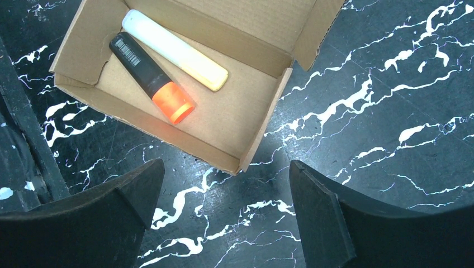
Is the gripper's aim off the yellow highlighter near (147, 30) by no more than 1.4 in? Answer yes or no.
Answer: no
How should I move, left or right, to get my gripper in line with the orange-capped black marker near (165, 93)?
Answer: Left!
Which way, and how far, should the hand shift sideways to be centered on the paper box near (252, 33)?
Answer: Roughly 0.8 in to the right for the paper box.
